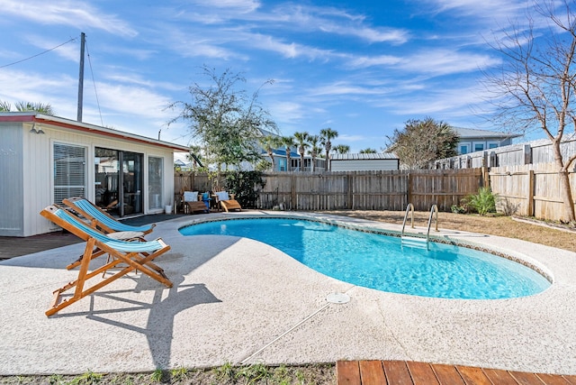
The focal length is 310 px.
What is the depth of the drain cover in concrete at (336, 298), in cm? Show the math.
Edges: (325, 298), (350, 298)
True size ≈ 26.7 cm
Size in pixels = 350 - 325 = 25 px
Distance = focal length × true size / size in pixels = 310 × 26.7 / 25 = 331.1 cm
